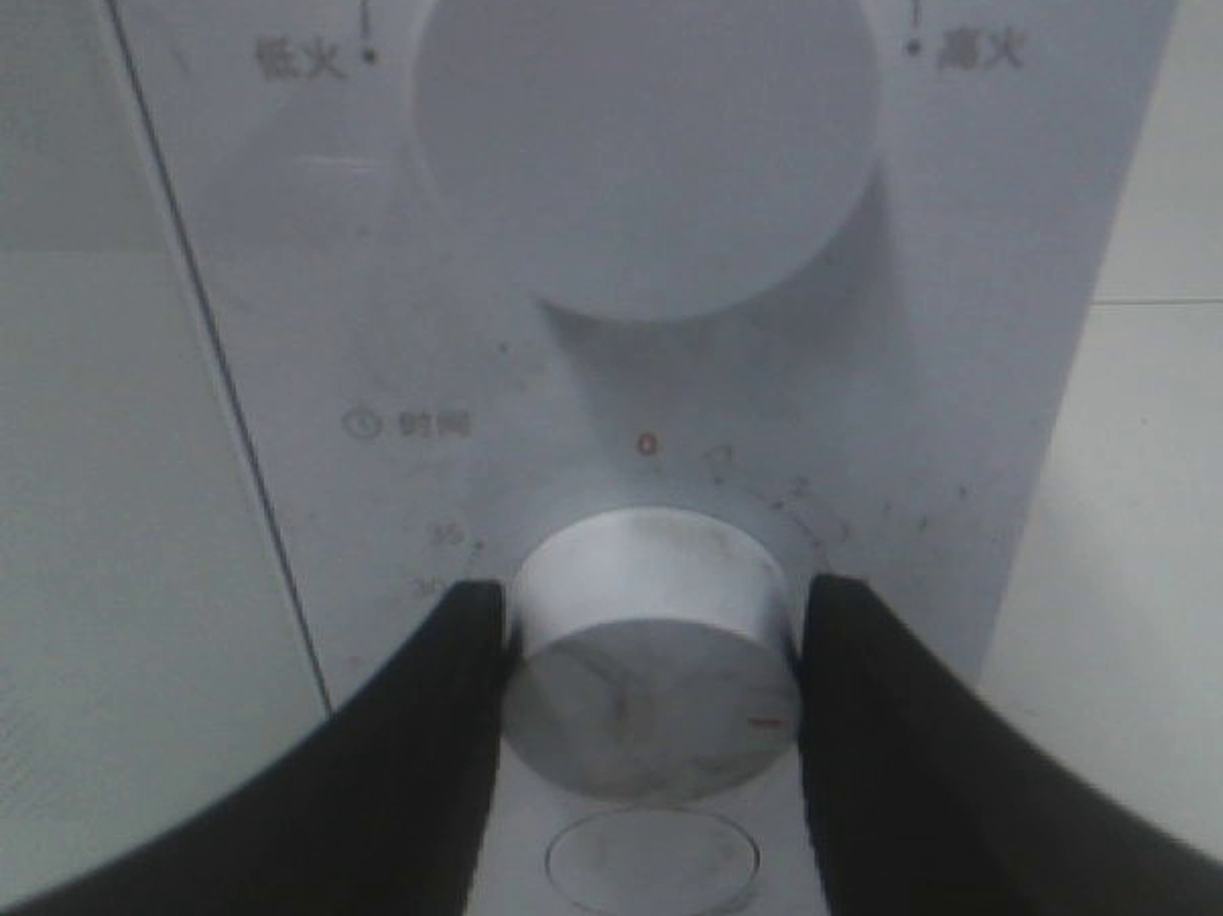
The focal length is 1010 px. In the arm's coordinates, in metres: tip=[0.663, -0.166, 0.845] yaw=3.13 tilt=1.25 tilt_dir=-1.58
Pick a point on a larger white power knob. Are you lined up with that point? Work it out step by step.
Larger white power knob: pixel (647, 124)
Where the gripper would land if lowered vertically: (650, 651)
Offset right in the image ≈ -0.002 m
Offset up in the image ≈ 0.004 m
Image right, in the arm's axes = (cos(yaw), sin(yaw)) = (cos(3.13), sin(3.13)) = (-1.000, 0.012)
Image up, in the arm's axes = (-sin(yaw), cos(yaw)) = (-0.012, -1.000)
Move = offset right · image right + offset up · image up = -0.002 · (-1.000, 0.012) + 0.004 · (-0.012, -1.000) = (0.002, -0.004) m
Goal = tip + move = (0.663, -0.166) + (0.002, -0.004) = (0.665, -0.170) m
Distance to move = √(0.002² + (-0.004)²) = 0.004 m
Lined up (within 0.02 m)? 0.004 < 0.02, so yes
